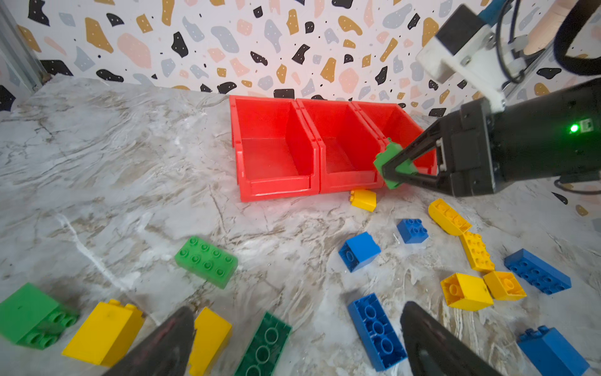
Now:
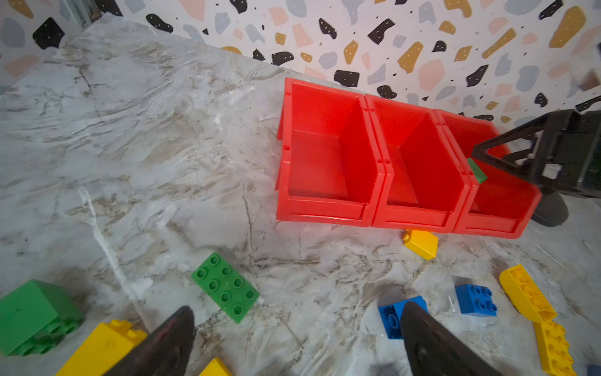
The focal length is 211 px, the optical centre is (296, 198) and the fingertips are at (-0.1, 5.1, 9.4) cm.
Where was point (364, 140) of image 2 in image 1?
[300, 129]
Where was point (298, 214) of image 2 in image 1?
[259, 194]
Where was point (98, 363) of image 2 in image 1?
[103, 334]
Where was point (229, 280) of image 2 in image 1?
[208, 252]
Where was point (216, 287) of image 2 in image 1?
[198, 259]
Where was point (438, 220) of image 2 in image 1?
[370, 178]
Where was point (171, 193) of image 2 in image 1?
[145, 204]
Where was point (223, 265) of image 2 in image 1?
[202, 243]
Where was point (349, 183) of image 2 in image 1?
[298, 166]
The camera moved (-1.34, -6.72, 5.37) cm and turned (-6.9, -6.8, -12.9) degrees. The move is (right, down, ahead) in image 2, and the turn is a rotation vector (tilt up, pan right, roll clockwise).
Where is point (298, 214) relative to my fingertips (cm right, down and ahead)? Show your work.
In image 1: (259, 194)
Lens distortion: small
Without the rotation = (259, 194) rotated by (6.9, 6.8, 12.9) degrees = (289, 163)
Parallax in y = 163 - 214 = -51 px
Pixels from centre = 163 - 198 = -35 px
Depth = (focal length × move down - pixels from centre × move ahead) / parallax = (211 × (-6.72) - (-35) × 5.37) / (-51) = (-1417.92 - (-187.95)) / (-51) = -1229.97 / (-51) = 24.1 cm
Right of the camera = (x - centre x) × depth / focal length = (298 - 296) × 24.1 / 211 = 0.2 cm
Down from the camera = (y - centre y) × depth / focal length = (214 - 198) × 24.1 / 211 = 1.8 cm
Offset = (right, down, depth) - fingertips = (0.2, 1.8, 24.1) - (-0.1, 5.1, 9.4) = (0.3, -3.3, 14.7) cm
If I closed now, would that point be between the fingertips? no
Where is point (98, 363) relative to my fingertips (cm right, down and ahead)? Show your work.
In image 1: (103, 334)
Lens distortion: small
Without the rotation = (103, 334) rotated by (6.9, 6.8, 12.9) degrees = (134, 254)
Parallax in y = 254 - 363 = -109 px
Pixels from centre = 254 - 198 = 56 px
Depth = (focal length × move down - pixels from centre × move ahead) / parallax = (211 × (-6.72) - 56 × 5.37) / (-109) = (-1417.92 - 300.72) / (-109) = -1718.64 / (-109) = 15.8 cm
Right of the camera ≈ -15.0 cm
Down from the camera ≈ 11.6 cm
Offset = (right, down, depth) - fingertips = (-15.0, 11.6, 15.8) - (-0.1, 5.1, 9.4) = (-14.9, 6.5, 6.4) cm
If I closed now, would that point be between the fingertips? no
